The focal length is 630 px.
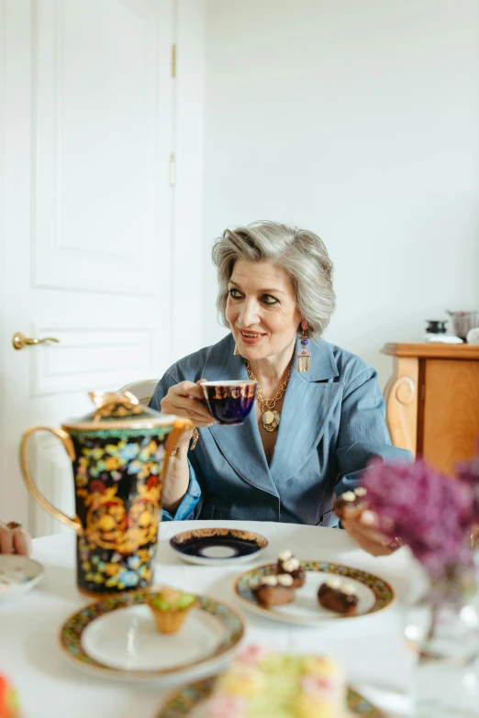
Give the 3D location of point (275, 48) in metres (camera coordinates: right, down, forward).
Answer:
(0.17, -1.43, 2.92)

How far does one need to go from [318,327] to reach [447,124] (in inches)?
56.3

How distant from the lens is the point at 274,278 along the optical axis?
5.37 ft

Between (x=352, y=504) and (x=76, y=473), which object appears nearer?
(x=76, y=473)

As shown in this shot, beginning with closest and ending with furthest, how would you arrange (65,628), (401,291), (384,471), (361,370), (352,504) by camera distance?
(384,471), (65,628), (352,504), (361,370), (401,291)

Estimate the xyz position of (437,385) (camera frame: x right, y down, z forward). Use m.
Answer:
(0.67, 0.09, 2.15)

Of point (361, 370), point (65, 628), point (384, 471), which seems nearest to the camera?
point (384, 471)

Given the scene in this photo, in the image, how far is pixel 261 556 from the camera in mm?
1000

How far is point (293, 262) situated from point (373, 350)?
4.06ft

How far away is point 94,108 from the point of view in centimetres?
226

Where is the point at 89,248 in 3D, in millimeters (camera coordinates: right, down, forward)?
(-535, -392, 2262)

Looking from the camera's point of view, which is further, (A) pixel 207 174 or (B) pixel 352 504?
(A) pixel 207 174

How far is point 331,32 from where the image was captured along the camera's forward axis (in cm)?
281

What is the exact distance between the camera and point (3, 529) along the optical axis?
96 centimetres

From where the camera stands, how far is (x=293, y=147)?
114 inches

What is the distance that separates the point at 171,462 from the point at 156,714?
0.91 metres

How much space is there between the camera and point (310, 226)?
2857 mm

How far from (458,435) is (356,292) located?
0.86 m

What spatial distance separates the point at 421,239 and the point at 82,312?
1.44 meters

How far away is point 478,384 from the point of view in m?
2.12

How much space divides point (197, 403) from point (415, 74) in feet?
6.87

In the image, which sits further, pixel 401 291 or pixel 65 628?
pixel 401 291

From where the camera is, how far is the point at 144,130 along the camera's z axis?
2562 mm
